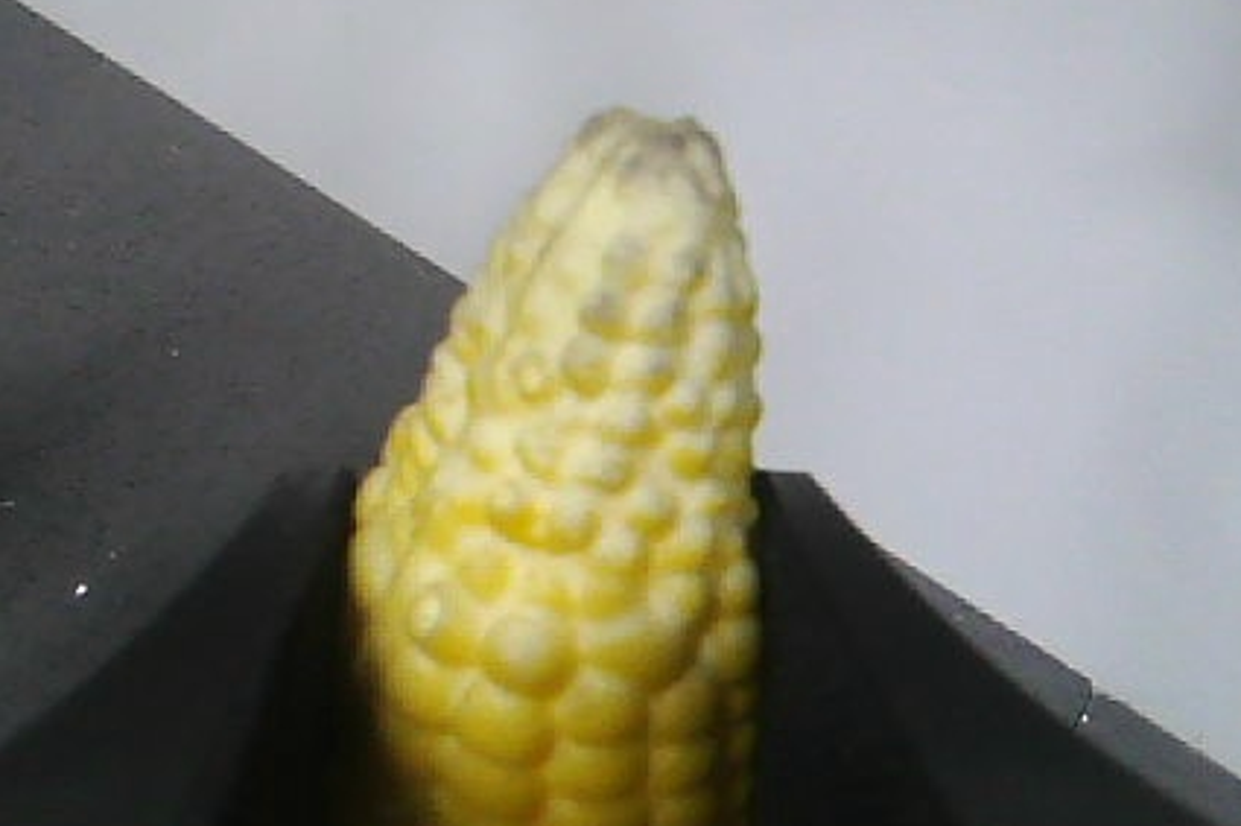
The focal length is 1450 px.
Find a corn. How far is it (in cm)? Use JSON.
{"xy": [544, 786], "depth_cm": 9.8}
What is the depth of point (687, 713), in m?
0.100
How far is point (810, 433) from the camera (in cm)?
73.5
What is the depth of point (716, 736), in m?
0.102
